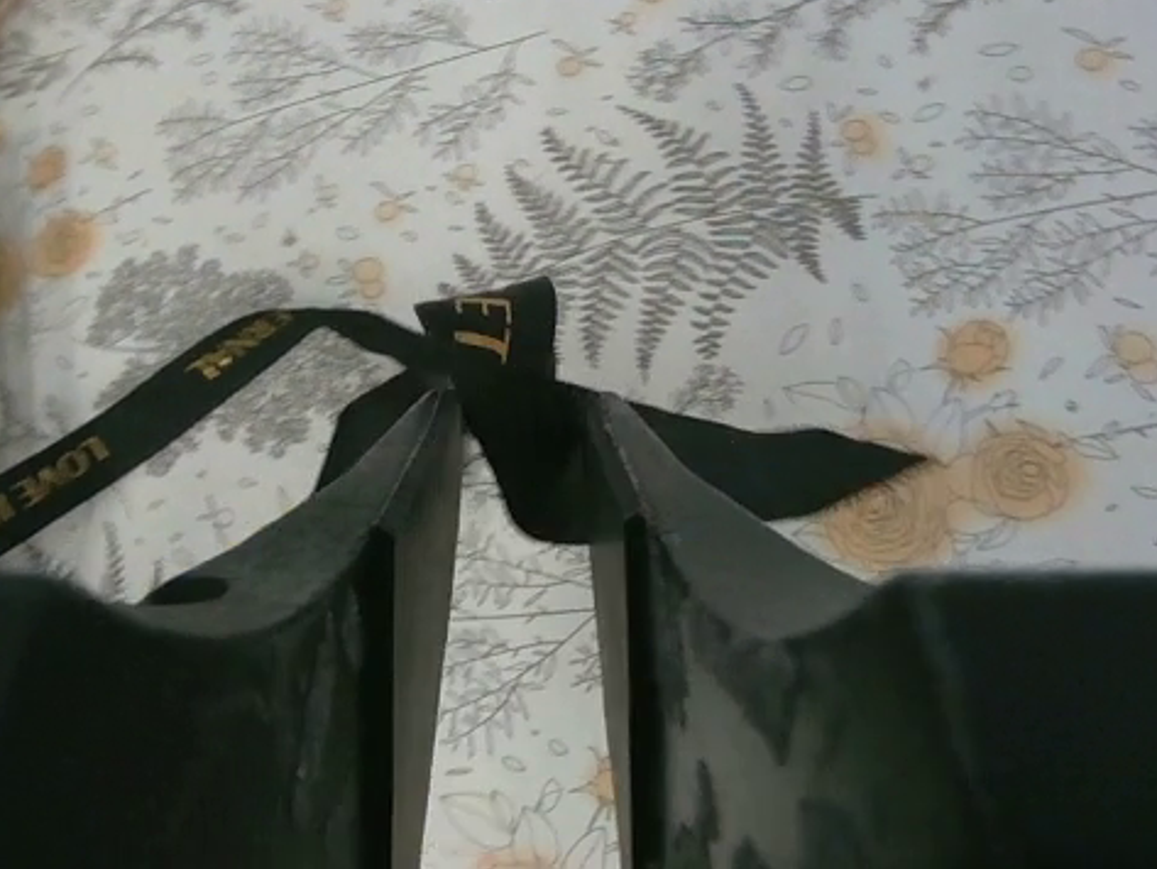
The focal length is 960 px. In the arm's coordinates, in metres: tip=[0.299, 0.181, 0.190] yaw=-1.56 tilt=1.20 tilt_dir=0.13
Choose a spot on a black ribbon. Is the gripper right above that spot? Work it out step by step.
Black ribbon: at (77, 463)
Going straight down, the gripper lands at: (682, 517)
Offset right in the image ≈ -0.223 m
Offset up in the image ≈ 0.024 m
Image right, in the arm's axes = (cos(yaw), sin(yaw)) = (cos(-1.56), sin(-1.56)) = (0.011, -1.000)
Image up, in the arm's axes = (-sin(yaw), cos(yaw)) = (1.000, 0.011)
Move = offset right × image right + offset up × image up = -0.223 × (0.011, -1.000) + 0.024 × (1.000, 0.011) = (0.022, 0.223) m
Target = tip + move = (0.299, 0.181) + (0.022, 0.223) = (0.321, 0.404) m
Length of the move = √(0.022² + 0.223²) = 0.224 m
Lined up (within 0.02 m)? 0.224 ≥ 0.02, so no
